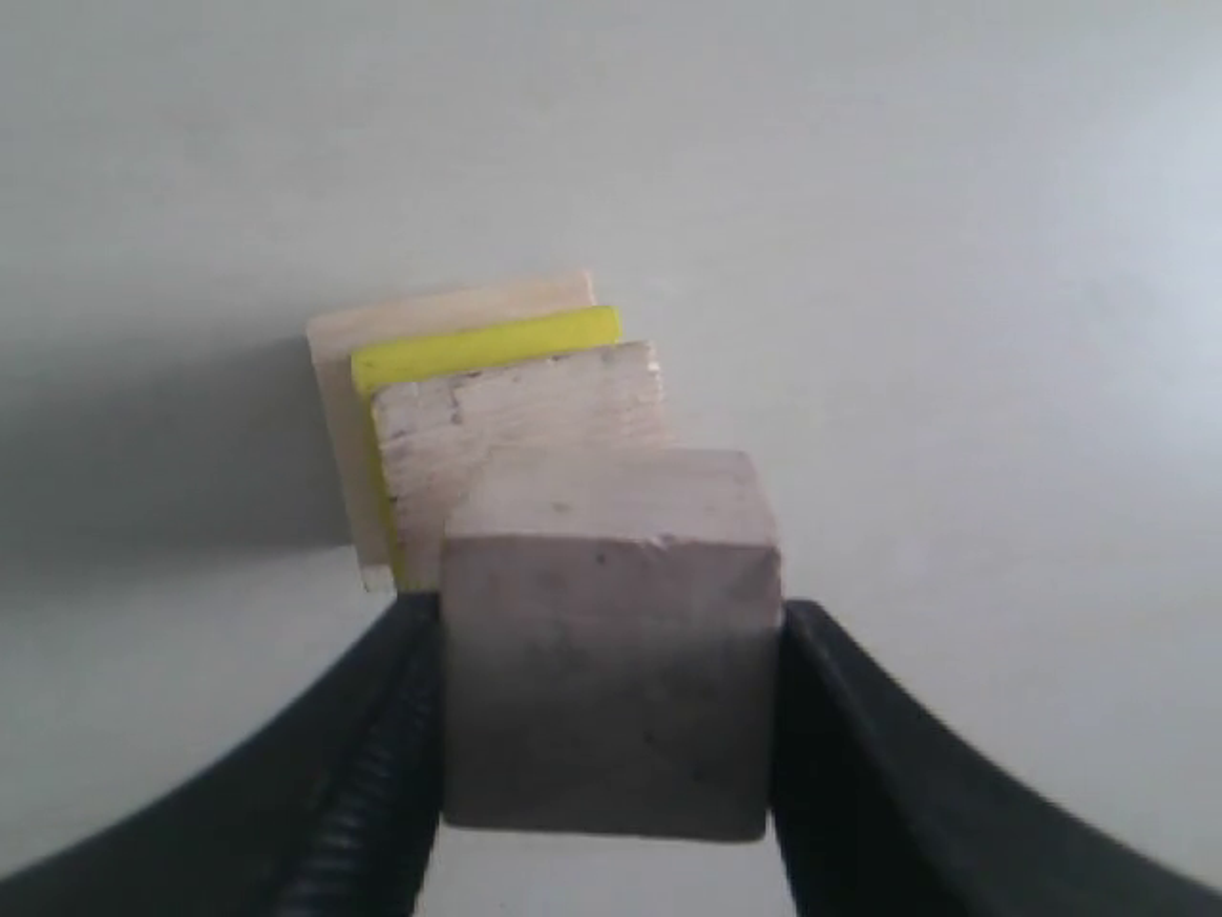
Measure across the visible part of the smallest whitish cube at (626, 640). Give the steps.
Real span: about 3.7 cm
Opposite edges: (445, 632), (776, 648)
Span in pixels = sqrt((776 - 445)^2 + (648 - 632)^2) = 331 px
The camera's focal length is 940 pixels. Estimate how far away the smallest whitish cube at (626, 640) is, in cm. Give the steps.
Depth = focal length * real span / span in pixels = 940 * 3.7 / 331 = 10.5 cm
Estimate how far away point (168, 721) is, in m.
0.33
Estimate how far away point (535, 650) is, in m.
0.11
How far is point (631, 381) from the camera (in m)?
0.17
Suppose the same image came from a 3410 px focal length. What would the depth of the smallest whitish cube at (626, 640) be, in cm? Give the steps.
Depth = focal length * real span / span in pixels = 3410 * 3.7 / 331 = 38.1 cm
